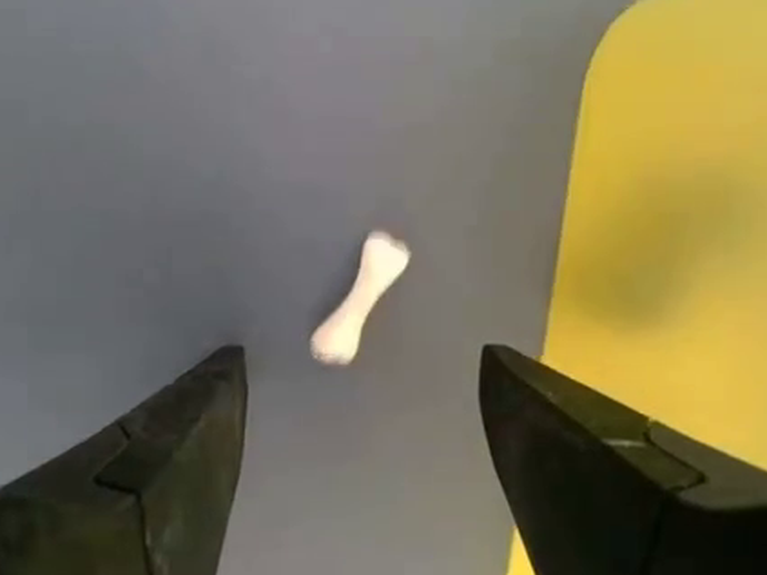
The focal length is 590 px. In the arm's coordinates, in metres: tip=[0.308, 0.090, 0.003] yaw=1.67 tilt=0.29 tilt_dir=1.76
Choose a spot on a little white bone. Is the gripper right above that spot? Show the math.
Little white bone: at (359, 298)
Spot straight below the gripper: (357, 355)
Gap right in the picture ~ -0.001 m
Gap up in the picture ~ 0.013 m
Picture right, in the arm's axes = (cos(yaw), sin(yaw)) = (cos(1.67), sin(1.67)) = (-0.099, 0.995)
Picture up, in the arm's axes = (-sin(yaw), cos(yaw)) = (-0.995, -0.099)
Move = gap right * picture right + gap up * picture up = -0.001 * (-0.099, 0.995) + 0.013 * (-0.995, -0.099) = (-0.013, -0.002) m
New position = tip + move = (0.308, 0.090) + (-0.013, -0.002) = (0.295, 0.088) m
Distance to move = sqrt((-0.013)**2 + (-0.002)**2) = 0.013 m
Lined up (within 0.02 m)? 0.013 < 0.02, so yes
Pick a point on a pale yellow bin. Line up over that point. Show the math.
Pale yellow bin: at (718, 220)
Spot straight below the gripper: (357, 355)
Gap right in the picture ~ 0.045 m
Gap up in the picture ~ 0.032 m
Picture right, in the arm's axes = (cos(yaw), sin(yaw)) = (cos(1.67), sin(1.67)) = (-0.099, 0.995)
Picture up, in the arm's axes = (-sin(yaw), cos(yaw)) = (-0.995, -0.099)
Move = gap right * picture right + gap up * picture up = 0.045 * (-0.099, 0.995) + 0.032 * (-0.995, -0.099) = (-0.036, 0.042) m
New position = tip + move = (0.308, 0.090) + (-0.036, 0.042) = (0.272, 0.132) m
Distance to move = sqrt((-0.036)**2 + 0.042**2) = 0.055 m
Lined up before moving (within 0.02 m)? 0.055 >= 0.02, so no
